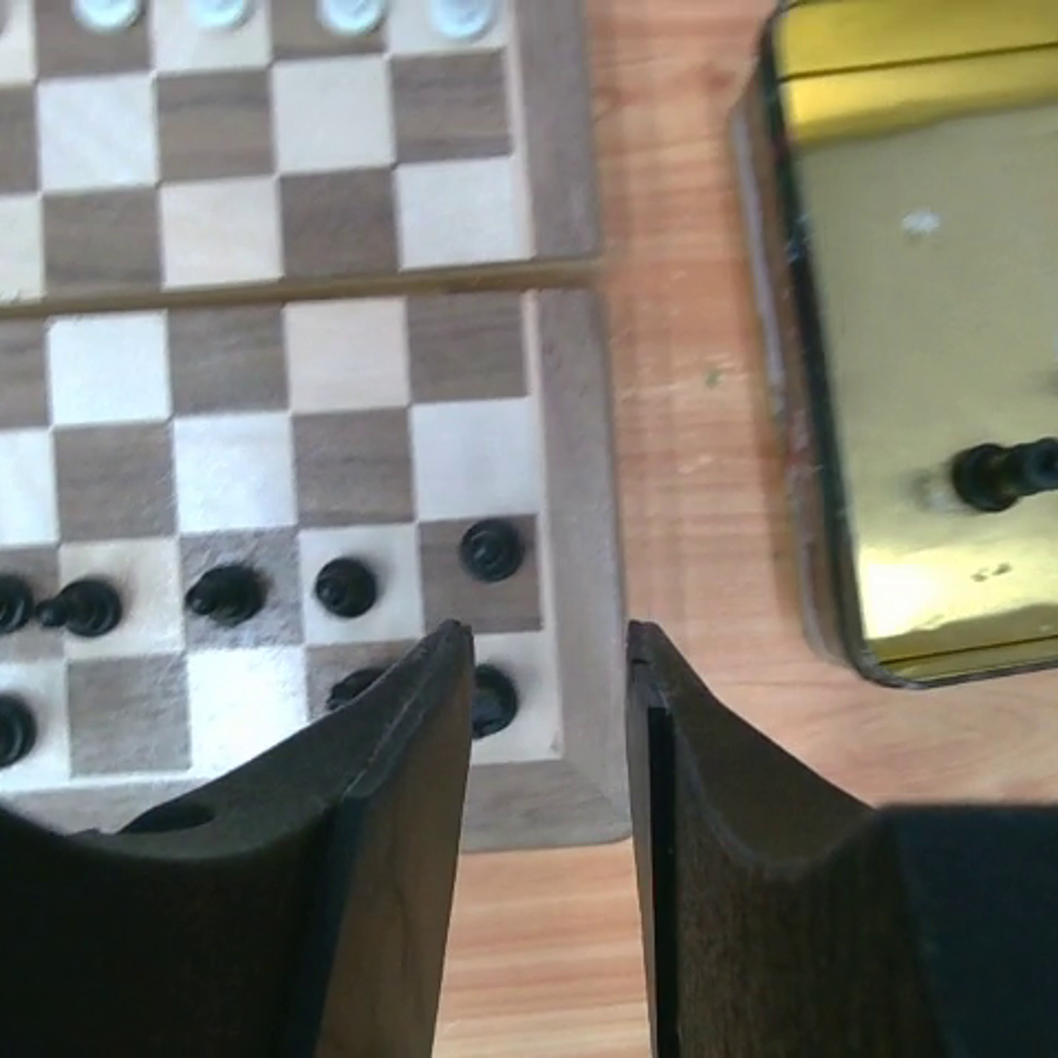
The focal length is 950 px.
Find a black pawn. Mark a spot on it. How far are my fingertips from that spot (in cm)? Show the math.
Where the fingertips would meet: at (548, 648), depth ≈ 14.9 cm
Black pawn: at (84, 607), depth ≈ 23.3 cm
Ahead = object depth − fingertip depth = 23.3 − 14.9 = 8.4 cm
Right of the fingertips ≈ -11.8 cm
Down from the fingertips ≈ 0.1 cm
Total distance = √(ahead² + right² + down²) = √(8.4² + (-11.8)² + 0.1²) = 14.5 cm
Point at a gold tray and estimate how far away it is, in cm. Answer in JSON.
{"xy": [1045, 170], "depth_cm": 27.2}
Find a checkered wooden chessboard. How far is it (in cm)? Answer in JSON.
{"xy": [60, 170], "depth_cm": 24.3}
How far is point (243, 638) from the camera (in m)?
0.24
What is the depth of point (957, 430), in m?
0.27
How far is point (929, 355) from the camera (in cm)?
27.0
